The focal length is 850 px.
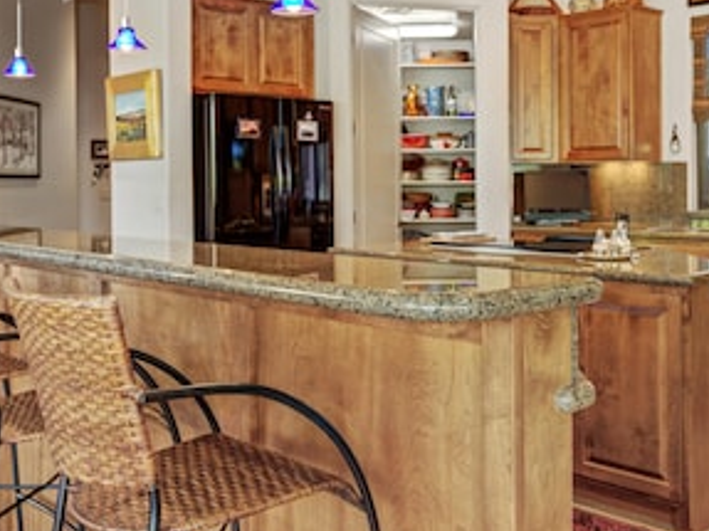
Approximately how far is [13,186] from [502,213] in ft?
13.1

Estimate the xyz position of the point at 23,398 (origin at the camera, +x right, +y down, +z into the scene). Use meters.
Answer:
(-0.82, 0.33, 2.23)

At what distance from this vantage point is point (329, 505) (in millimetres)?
1800

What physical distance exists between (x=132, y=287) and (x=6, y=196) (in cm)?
517

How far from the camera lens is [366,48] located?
5.78m

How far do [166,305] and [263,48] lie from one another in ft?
11.8

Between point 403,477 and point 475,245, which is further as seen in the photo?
point 475,245

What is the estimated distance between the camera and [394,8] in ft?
18.7

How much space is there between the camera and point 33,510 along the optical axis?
292 cm

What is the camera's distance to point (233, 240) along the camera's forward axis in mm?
5167

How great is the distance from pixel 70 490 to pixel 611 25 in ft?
16.8

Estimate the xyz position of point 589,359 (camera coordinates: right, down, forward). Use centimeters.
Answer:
(88, 35, 316)

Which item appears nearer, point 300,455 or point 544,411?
point 544,411

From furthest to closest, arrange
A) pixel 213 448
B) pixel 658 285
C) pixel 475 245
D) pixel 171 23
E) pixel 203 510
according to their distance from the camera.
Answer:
pixel 171 23 > pixel 475 245 > pixel 658 285 > pixel 213 448 > pixel 203 510

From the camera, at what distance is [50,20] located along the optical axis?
7462 mm

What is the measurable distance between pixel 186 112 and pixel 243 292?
3.67 meters

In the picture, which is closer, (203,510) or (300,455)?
(203,510)

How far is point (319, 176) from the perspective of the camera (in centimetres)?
553

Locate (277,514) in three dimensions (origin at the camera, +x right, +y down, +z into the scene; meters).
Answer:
(-0.16, 0.54, 1.92)

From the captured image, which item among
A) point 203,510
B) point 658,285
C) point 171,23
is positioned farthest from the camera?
point 171,23

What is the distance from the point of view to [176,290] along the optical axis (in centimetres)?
216

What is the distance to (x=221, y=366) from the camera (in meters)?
2.02

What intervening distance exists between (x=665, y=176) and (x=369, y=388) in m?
4.90
